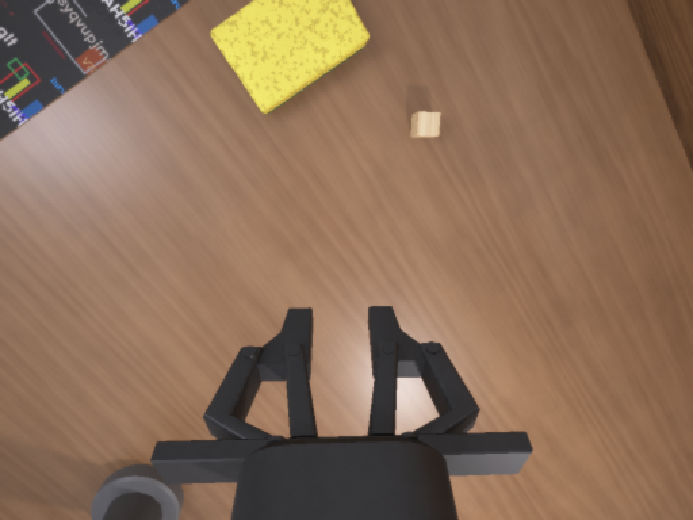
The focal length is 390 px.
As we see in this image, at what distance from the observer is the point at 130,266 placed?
0.38 m

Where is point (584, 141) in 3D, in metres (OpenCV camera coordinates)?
(0.244, -0.122, 0.405)

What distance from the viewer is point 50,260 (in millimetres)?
369

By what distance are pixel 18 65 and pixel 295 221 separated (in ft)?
3.26

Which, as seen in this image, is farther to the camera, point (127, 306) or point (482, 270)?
point (482, 270)

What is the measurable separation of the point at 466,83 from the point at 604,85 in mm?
144

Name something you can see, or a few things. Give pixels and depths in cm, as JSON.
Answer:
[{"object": "block", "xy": [425, 125], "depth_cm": 36.1}, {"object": "sponge", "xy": [288, 45], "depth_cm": 32.4}]

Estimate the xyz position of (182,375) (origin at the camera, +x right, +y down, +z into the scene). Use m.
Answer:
(-0.171, 0.121, 0.411)

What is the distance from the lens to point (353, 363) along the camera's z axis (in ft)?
1.42

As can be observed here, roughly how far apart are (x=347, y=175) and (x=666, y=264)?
38.2 centimetres

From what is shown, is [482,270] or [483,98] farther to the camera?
[482,270]

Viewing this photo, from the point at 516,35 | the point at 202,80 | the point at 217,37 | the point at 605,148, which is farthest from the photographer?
the point at 605,148

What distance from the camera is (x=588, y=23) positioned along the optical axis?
378mm

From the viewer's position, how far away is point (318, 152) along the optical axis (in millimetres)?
375

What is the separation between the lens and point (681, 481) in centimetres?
53.5

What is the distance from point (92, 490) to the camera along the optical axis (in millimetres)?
430

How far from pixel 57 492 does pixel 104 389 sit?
0.443 ft

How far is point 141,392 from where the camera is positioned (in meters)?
0.41
